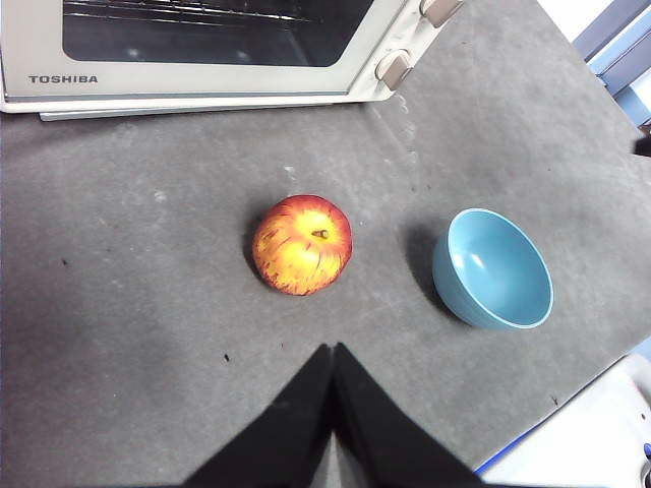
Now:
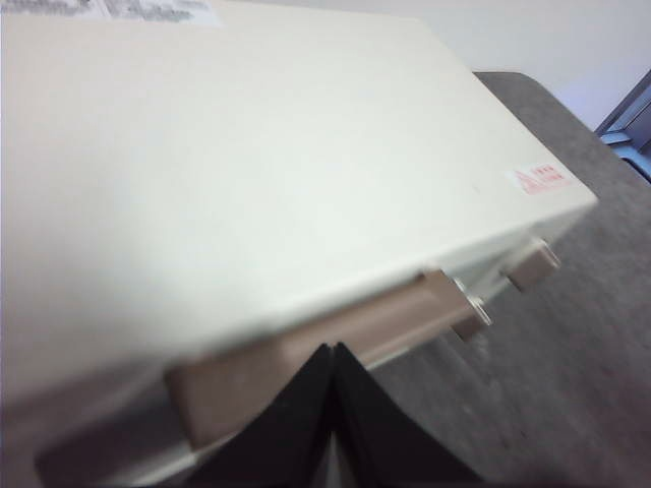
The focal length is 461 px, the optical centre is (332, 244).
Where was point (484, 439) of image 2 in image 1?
[397, 180]
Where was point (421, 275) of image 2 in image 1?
out of view
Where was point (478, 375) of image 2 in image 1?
[402, 144]
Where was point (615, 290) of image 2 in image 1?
[534, 126]
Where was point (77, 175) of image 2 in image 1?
out of view
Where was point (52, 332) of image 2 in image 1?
out of view
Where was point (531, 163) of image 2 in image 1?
out of view
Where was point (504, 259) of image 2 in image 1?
out of view
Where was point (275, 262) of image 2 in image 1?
out of view
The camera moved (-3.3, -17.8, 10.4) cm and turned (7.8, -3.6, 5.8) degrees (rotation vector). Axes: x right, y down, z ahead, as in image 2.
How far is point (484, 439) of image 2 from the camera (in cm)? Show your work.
Match in image 1: (397, 180)
Lens distortion: small
Corrected for the turn = (397, 180) rotated by (-7.8, 3.6, -5.8) degrees = (422, 235)
Shift in y = 235 - 439 = -204 px
Pixels from centre = 235 - 244 = -9 px
Depth = (focal length · move down - pixels from centre · move ahead) / shift = (461 · (-17.8) - (-9) · 10.4) / (-204) = (-8205.8 - (-93.6)) / (-204) = -8112.2 / (-204) = 39.8 cm
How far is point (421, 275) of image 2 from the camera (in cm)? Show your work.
Match in image 1: out of view, so can't triangulate
Depth by eye ≈ 21.8 cm
